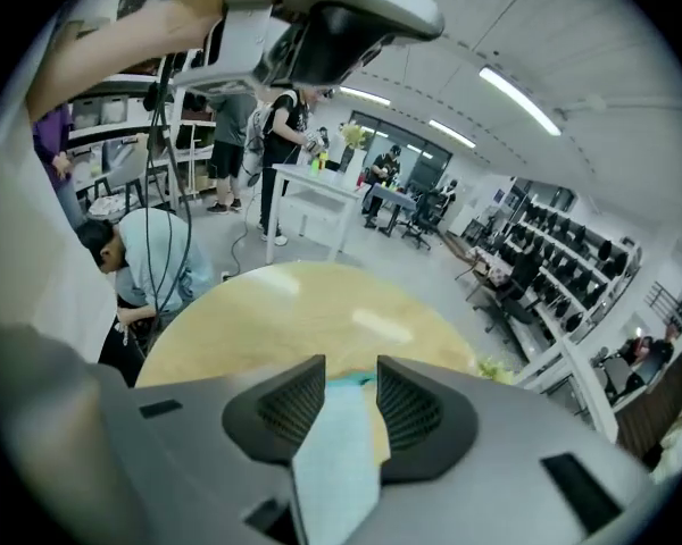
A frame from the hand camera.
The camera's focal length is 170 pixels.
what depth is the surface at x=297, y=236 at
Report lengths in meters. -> 1.944 meters
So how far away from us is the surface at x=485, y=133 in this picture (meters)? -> 2.279 meters
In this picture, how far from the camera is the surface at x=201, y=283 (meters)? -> 0.784 meters
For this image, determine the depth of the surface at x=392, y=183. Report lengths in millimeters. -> 2639 millimeters
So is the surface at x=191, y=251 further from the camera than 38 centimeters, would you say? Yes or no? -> yes
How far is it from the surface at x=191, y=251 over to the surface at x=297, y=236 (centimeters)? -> 126.7 centimeters
